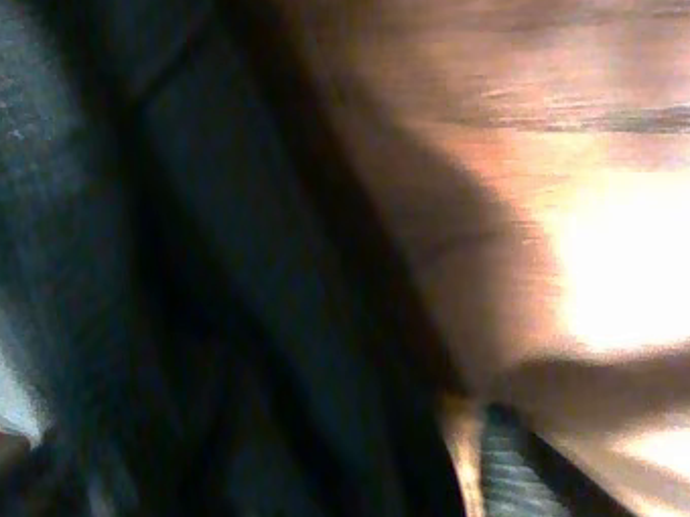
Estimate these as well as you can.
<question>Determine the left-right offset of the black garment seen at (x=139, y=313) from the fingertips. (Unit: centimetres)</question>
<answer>left by 1.9</answer>
